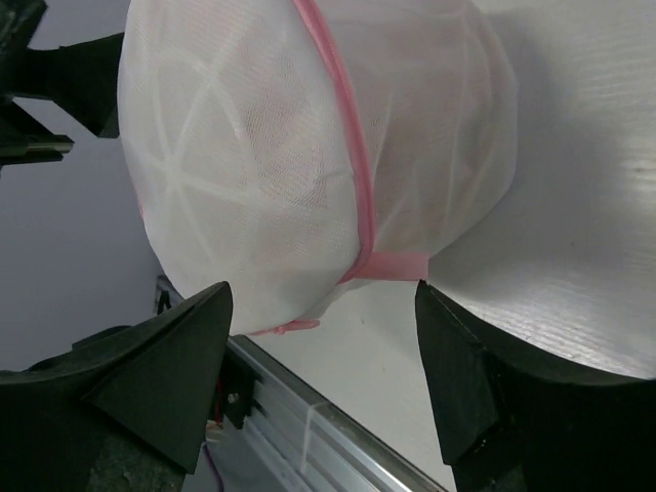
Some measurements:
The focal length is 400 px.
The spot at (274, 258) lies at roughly 142 mm from the camera.
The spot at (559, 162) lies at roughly 202 mm from the camera.
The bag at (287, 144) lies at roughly 124 mm from the camera.
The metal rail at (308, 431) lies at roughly 352 mm from the camera.
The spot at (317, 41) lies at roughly 112 mm from the camera.
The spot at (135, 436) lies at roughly 81 mm from the camera.
